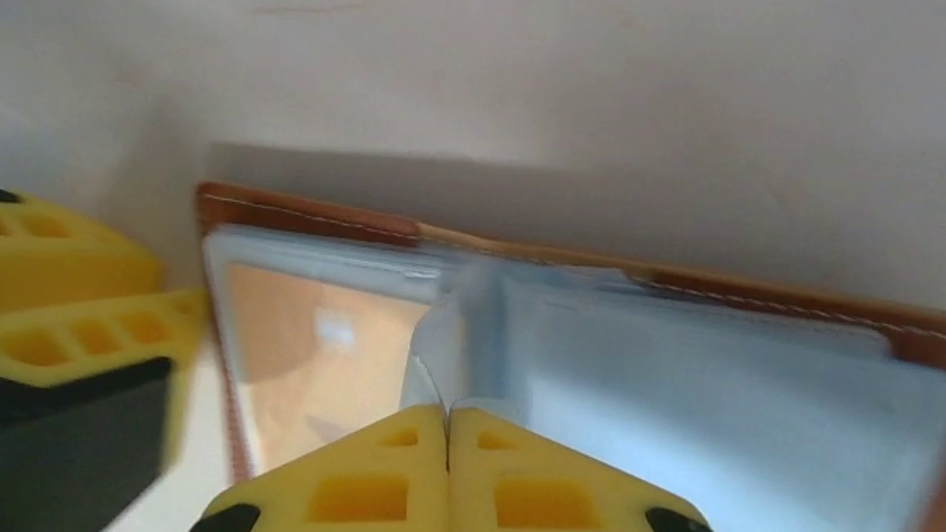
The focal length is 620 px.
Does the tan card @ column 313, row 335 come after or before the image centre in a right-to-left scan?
after

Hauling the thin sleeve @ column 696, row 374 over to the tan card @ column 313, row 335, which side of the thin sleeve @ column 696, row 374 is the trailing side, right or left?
right

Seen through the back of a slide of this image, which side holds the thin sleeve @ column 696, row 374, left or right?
left

